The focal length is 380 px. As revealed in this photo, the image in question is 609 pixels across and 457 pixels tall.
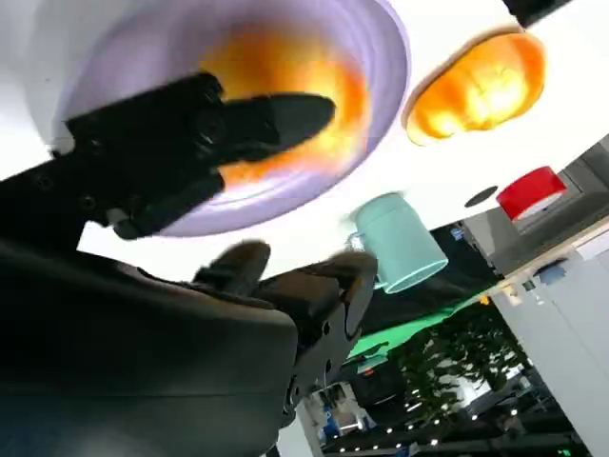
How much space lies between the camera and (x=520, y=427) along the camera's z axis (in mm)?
3631

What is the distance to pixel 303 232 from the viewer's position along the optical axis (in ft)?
1.388

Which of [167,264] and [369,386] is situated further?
[369,386]

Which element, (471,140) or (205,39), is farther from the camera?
(471,140)

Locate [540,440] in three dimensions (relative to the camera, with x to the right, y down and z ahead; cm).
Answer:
(220.9, 195.6, 345.7)

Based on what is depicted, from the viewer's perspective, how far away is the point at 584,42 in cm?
31.5

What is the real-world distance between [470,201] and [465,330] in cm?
377.4

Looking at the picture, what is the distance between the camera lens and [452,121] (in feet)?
0.875

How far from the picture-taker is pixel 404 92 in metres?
0.225

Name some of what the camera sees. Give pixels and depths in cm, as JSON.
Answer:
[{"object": "plate", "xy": [385, 57], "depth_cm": 20.3}, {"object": "roll", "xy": [277, 67], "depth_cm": 16.9}]

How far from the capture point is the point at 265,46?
166mm

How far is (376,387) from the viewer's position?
285.5 cm

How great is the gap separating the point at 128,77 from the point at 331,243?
1.159ft

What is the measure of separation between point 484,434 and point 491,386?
520 mm

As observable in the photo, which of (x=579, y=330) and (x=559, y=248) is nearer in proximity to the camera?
(x=559, y=248)

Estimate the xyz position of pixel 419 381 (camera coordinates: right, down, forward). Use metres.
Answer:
(1.225, 1.608, 3.990)

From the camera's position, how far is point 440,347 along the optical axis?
156.46 inches

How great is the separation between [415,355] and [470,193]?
153.27 inches
